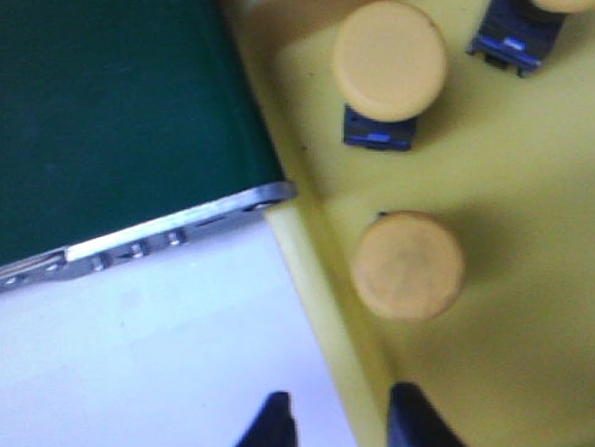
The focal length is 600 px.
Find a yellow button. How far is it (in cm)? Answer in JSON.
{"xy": [391, 61], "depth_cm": 19.4}
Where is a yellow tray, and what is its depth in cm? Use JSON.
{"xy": [577, 361], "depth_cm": 27.5}
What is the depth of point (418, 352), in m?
0.28
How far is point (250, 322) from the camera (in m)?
0.28
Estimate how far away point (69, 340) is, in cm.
27.9
